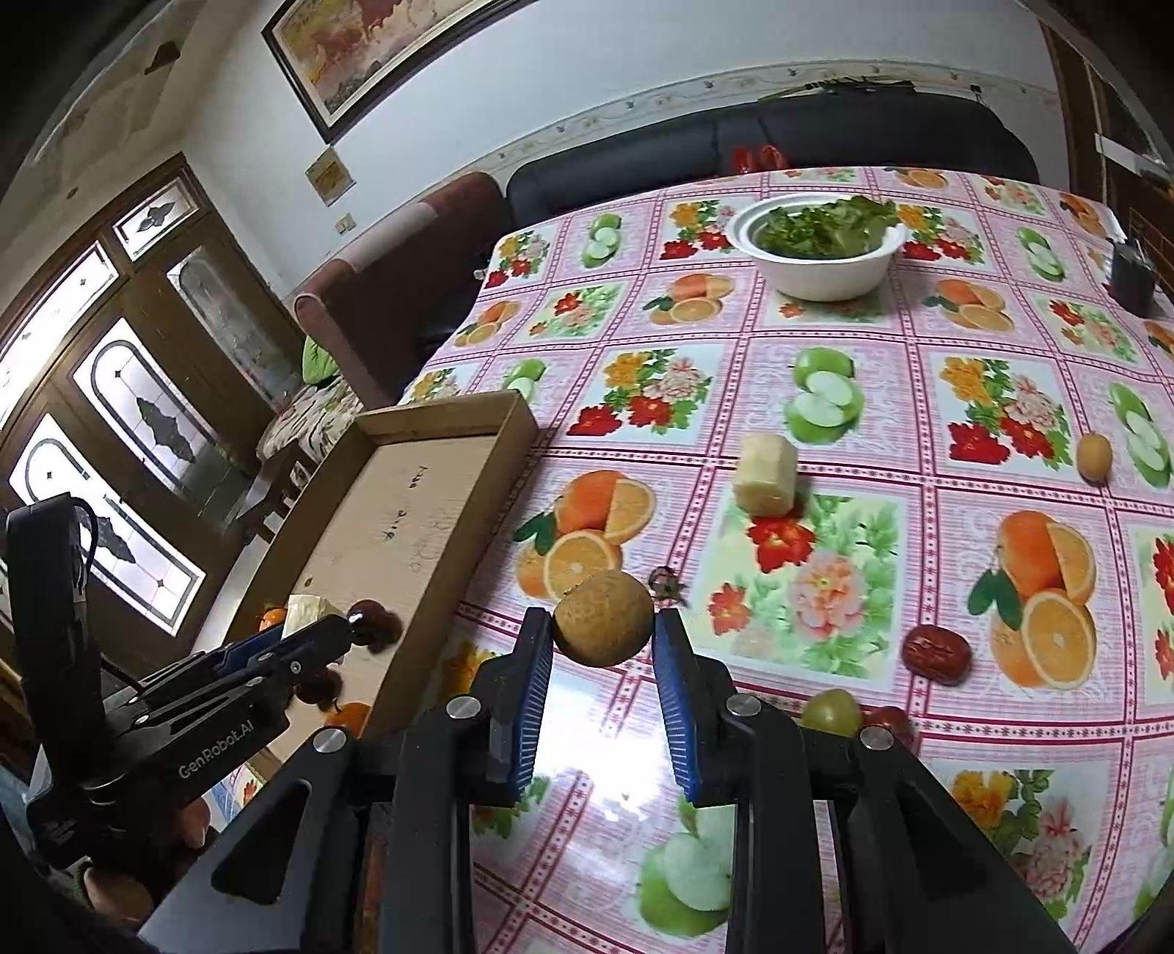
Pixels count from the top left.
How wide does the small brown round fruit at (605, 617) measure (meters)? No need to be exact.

roughly 0.03 m

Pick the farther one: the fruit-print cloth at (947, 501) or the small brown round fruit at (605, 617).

the fruit-print cloth

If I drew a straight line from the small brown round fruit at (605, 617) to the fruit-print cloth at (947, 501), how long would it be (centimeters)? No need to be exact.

roughly 18 cm

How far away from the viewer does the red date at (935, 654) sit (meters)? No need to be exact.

roughly 0.13 m

